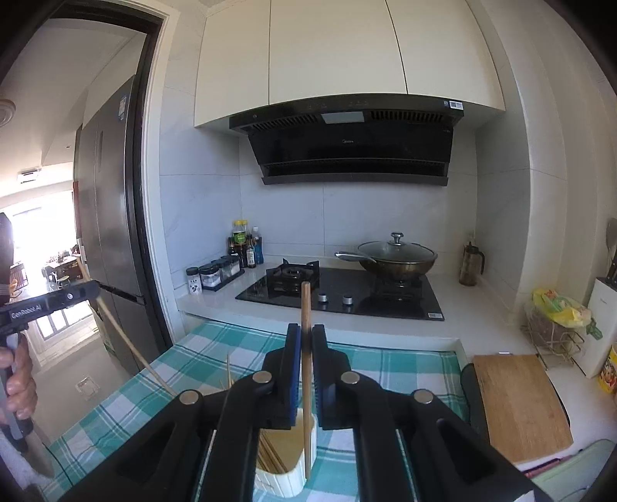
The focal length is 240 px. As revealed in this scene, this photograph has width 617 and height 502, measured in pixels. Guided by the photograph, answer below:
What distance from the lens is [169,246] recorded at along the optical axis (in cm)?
83.0

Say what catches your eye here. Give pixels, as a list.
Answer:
- wooden cutting board [517,402]
- holder [287,480]

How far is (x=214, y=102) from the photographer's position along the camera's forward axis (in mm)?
778

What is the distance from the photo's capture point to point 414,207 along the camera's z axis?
102.4 cm

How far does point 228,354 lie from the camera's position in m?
0.65

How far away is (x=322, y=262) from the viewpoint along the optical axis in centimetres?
124.0

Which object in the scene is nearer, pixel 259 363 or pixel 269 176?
pixel 259 363

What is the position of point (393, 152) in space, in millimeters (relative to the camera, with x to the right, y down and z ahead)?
(368, -475, 850)

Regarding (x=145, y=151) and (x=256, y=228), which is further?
(x=256, y=228)

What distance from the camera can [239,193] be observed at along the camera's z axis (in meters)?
1.27

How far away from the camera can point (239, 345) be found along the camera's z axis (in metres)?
0.69

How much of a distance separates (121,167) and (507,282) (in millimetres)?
1583

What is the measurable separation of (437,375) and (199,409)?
2.050ft

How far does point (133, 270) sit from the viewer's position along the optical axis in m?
0.85

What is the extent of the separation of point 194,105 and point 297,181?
632mm

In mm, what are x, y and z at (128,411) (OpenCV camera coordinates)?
(-430, 354, 377)

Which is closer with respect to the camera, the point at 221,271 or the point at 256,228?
the point at 221,271

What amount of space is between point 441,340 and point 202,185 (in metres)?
1.12
